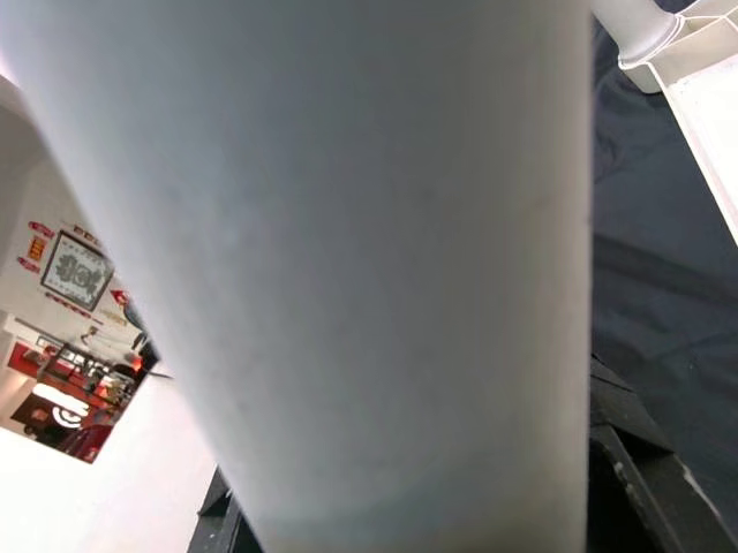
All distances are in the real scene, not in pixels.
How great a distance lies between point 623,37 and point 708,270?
0.250 meters

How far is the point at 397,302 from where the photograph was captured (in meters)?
0.045

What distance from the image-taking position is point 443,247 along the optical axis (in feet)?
0.143

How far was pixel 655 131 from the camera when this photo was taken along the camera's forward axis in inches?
16.64

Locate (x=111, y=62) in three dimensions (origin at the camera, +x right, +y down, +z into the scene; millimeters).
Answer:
(-21, -17, 38)

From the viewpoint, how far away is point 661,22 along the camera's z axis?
42.4 centimetres

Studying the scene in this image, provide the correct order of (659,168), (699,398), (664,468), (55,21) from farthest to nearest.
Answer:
(659,168), (699,398), (664,468), (55,21)

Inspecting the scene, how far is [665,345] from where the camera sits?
275 mm

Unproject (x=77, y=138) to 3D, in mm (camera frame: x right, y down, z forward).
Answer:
(-27, -12, 43)

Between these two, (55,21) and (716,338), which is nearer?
(55,21)

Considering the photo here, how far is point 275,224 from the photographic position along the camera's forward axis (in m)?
0.042

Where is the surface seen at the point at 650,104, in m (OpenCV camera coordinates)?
(0.277, -0.165, 0.459)

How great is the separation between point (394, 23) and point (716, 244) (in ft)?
1.121

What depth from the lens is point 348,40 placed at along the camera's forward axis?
0.123ft

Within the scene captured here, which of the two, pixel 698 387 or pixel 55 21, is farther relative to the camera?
pixel 698 387

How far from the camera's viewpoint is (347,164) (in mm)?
40

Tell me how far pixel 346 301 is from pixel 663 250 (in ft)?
1.140

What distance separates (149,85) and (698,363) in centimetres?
30.1

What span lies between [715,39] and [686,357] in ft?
1.007

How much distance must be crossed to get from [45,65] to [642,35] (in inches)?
19.98

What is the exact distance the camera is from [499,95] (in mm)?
41

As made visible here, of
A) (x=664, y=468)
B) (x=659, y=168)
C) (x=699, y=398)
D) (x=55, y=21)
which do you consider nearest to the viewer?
(x=55, y=21)

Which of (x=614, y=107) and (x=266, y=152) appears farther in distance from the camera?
(x=614, y=107)
